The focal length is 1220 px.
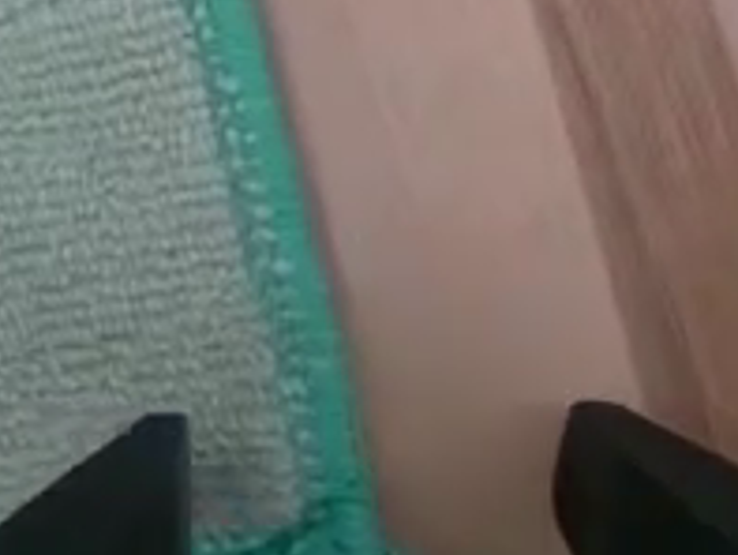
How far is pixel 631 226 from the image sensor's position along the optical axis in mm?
108

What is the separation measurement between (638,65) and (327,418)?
0.136 feet

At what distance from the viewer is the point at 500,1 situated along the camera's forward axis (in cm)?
10.7

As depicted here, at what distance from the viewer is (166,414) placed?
108mm

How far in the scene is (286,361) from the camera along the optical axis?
11.1cm

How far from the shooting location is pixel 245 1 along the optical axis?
0.357 feet

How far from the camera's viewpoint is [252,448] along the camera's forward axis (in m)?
0.112

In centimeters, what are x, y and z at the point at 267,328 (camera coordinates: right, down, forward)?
(-1.0, 0.5, 11.1)

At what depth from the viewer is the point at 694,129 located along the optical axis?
0.350 ft

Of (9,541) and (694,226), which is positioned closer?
(9,541)

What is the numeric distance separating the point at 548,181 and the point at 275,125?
0.081 feet

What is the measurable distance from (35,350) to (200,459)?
1.9 centimetres

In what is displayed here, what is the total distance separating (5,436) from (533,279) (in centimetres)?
5.3

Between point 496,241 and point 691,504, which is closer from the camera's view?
point 691,504

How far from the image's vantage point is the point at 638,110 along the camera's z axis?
107 millimetres

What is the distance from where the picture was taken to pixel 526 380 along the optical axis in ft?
0.360

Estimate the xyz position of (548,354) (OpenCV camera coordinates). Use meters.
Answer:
(0.016, 0.007, 0.109)

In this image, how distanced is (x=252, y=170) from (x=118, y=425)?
2.7 cm

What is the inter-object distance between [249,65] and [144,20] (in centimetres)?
1.1

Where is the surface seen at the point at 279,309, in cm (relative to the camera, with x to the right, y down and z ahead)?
(-0.8, 0.3, 11.1)

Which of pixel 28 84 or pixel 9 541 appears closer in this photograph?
pixel 9 541
